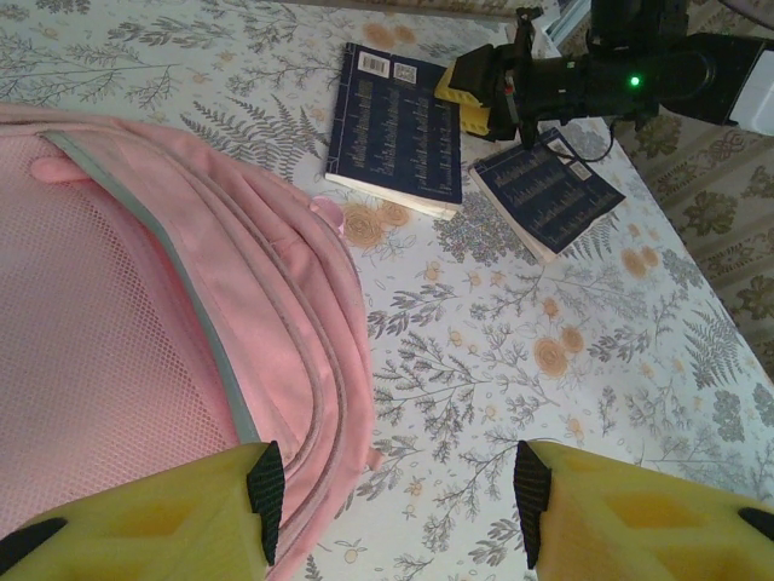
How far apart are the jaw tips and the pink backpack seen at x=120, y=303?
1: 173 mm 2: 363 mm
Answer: 1
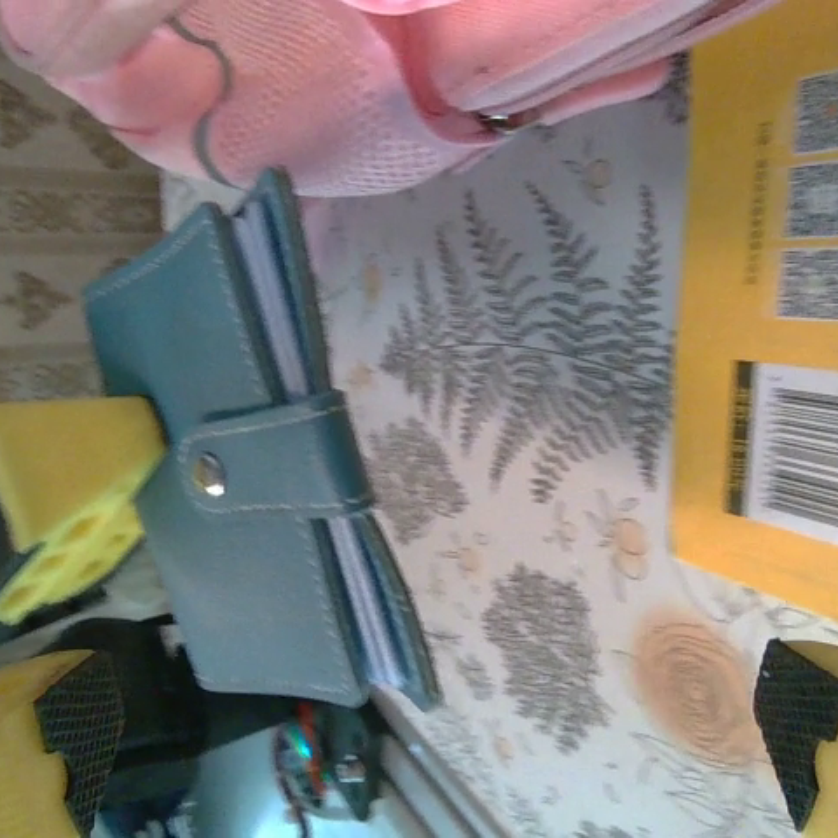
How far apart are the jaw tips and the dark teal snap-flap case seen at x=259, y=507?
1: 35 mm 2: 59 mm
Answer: 2
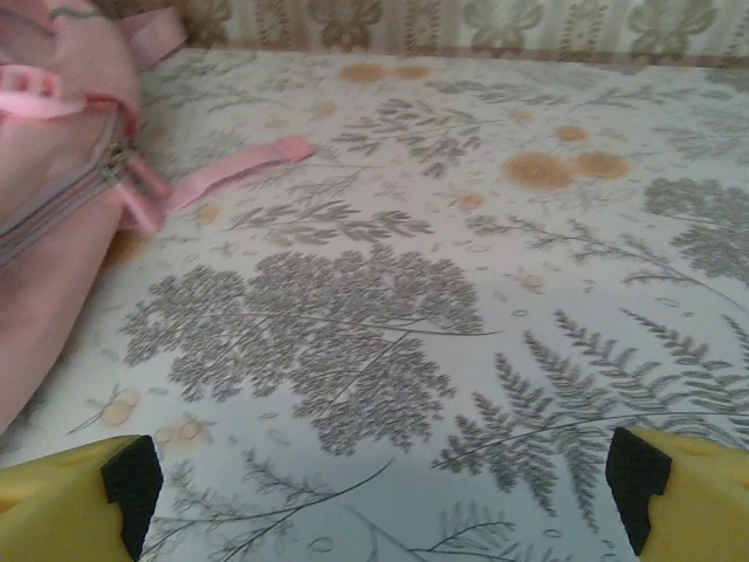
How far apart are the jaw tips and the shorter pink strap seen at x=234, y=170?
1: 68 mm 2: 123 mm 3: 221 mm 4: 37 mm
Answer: 3
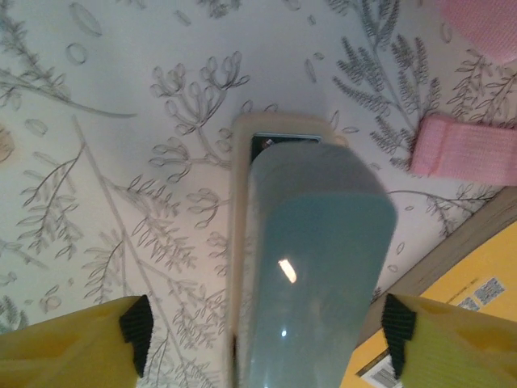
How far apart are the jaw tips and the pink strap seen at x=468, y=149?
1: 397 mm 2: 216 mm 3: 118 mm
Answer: 3
